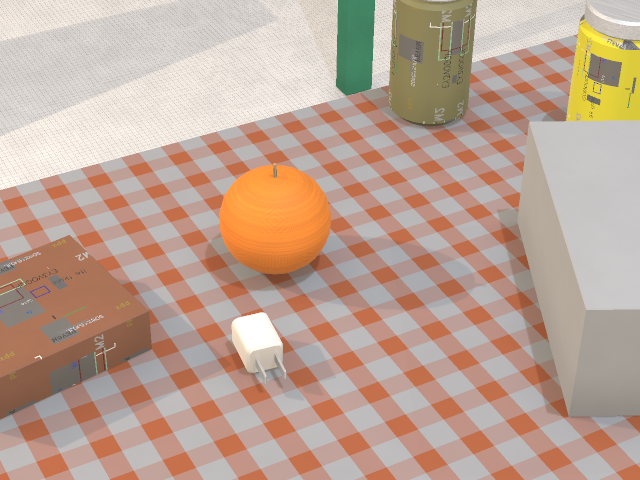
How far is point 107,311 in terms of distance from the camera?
0.893 m

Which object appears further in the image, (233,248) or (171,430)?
(233,248)

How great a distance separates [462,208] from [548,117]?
0.497 feet

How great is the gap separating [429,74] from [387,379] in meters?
0.302

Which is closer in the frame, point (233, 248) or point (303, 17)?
point (233, 248)

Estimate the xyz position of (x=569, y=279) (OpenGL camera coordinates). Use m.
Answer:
(0.152, -0.024, -0.861)

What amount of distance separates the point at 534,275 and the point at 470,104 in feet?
0.779

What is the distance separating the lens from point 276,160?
1.093 metres

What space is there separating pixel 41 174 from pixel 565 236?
154.3 cm

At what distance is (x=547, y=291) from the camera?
36.51 inches

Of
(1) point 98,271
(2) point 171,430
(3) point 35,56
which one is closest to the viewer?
(2) point 171,430

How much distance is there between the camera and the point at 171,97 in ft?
8.163

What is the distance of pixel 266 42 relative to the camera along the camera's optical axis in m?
2.651

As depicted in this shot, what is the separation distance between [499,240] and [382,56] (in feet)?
5.368

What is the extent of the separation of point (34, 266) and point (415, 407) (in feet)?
0.875

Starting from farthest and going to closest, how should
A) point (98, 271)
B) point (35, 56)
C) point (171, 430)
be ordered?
point (35, 56)
point (98, 271)
point (171, 430)

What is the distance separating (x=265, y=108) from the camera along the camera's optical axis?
2.463 metres

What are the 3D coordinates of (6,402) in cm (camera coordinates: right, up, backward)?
(-19.0, -9.8, -85.7)

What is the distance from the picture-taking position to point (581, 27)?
41.11 inches

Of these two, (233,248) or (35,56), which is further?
(35,56)

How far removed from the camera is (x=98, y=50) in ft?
8.592

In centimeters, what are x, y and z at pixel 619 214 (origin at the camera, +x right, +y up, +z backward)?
(18.9, 1.6, -89.3)

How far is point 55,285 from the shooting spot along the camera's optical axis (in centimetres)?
91.3
